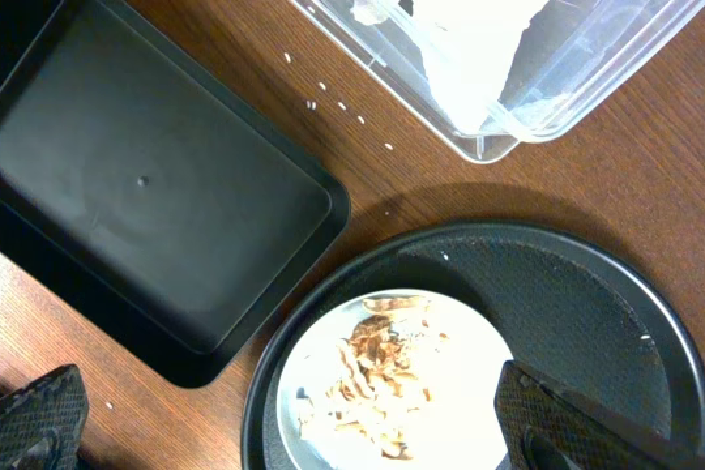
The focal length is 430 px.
**Question:** Tell me the gap between the fingertips and the black tray at (82,145). Use inches.
**Answer:** ~11.7 inches

**Question:** What is the current distance between the fingertips and the plate at (469,357) in inches?
**Answer:** ~11.0 inches

